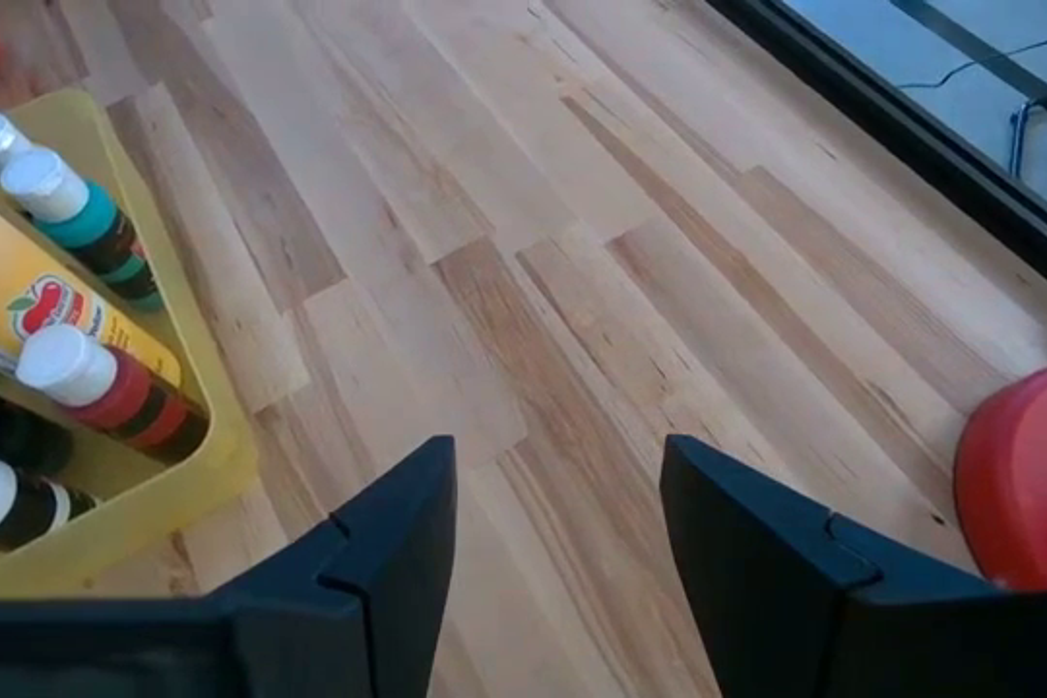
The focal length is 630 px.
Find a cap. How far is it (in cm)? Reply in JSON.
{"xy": [66, 365], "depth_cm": 23.4}
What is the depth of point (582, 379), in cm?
32.6
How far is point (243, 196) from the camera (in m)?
0.396
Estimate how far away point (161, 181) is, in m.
0.406
